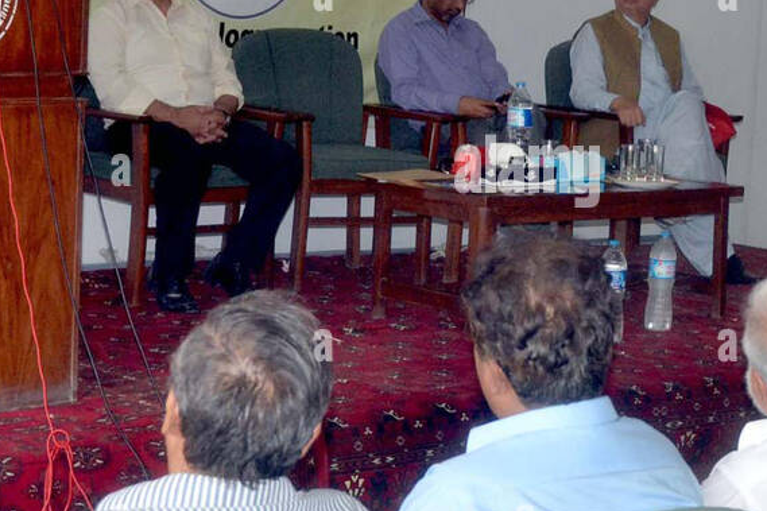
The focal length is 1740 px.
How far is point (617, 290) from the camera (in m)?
5.010
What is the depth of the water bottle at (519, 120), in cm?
569.1
